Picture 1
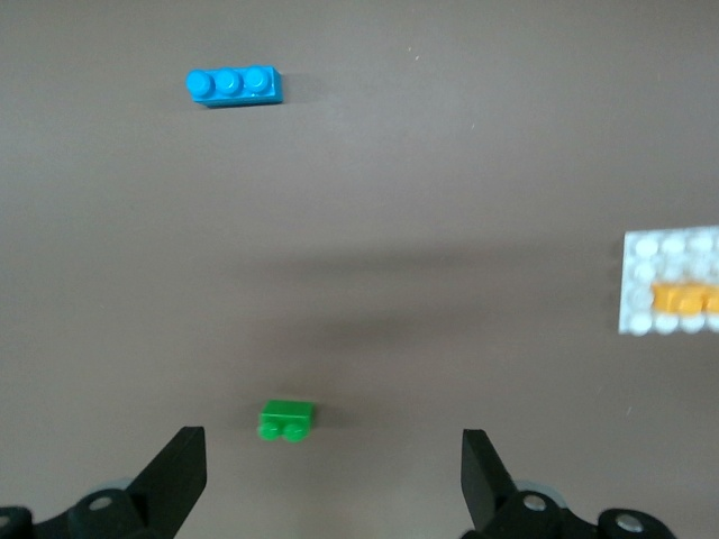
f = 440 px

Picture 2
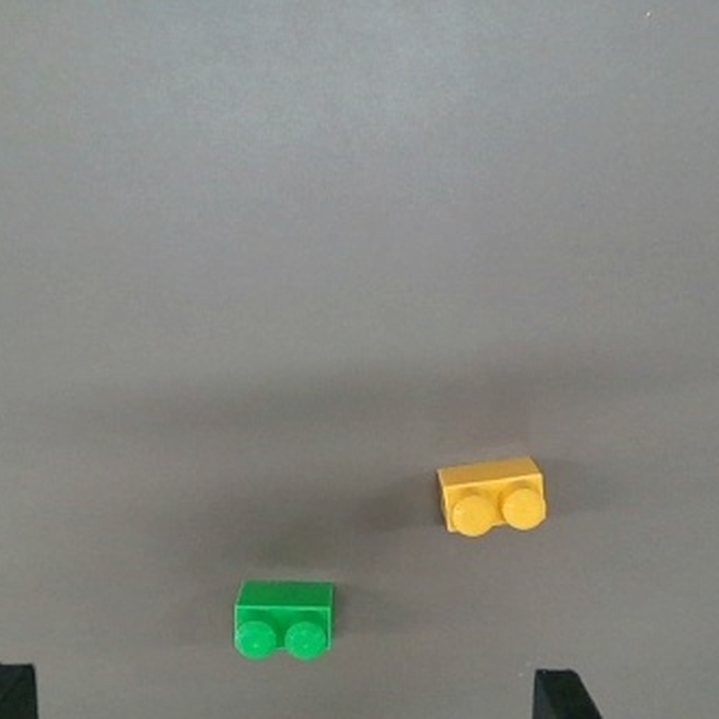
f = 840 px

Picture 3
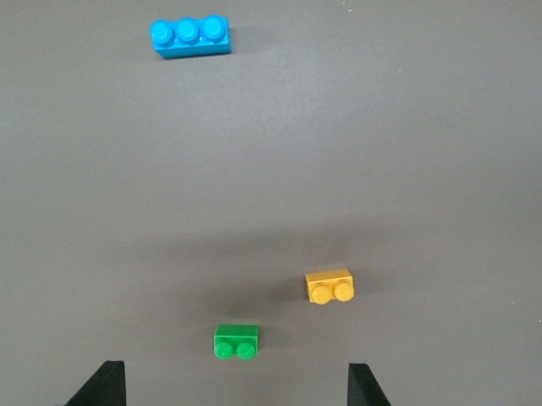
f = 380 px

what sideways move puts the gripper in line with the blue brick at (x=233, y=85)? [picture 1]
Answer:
Roughly 0.127 m left.
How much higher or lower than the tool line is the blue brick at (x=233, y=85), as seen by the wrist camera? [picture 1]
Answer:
Offset is 0.236 m up.
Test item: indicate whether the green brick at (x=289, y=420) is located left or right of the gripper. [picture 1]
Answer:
For the green brick at (x=289, y=420), it's left.
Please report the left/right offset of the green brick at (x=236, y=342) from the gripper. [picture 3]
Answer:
That's 0.026 m left.
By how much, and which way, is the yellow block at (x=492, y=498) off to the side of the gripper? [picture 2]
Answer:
0.103 m right.
